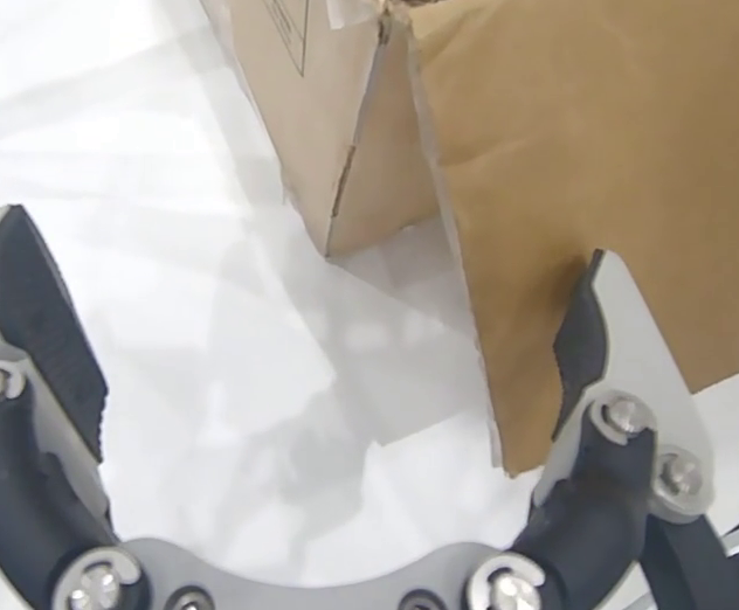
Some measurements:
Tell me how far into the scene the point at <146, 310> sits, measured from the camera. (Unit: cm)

Roughly 23.2 centimetres.

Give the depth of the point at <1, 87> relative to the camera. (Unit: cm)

Roughly 24.3 centimetres.

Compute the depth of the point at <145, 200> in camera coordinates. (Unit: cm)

Roughly 24.3 centimetres.

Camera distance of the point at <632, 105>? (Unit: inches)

Roughly 4.9 inches.

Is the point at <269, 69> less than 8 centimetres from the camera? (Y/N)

N.

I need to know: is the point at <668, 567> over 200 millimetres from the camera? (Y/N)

N.

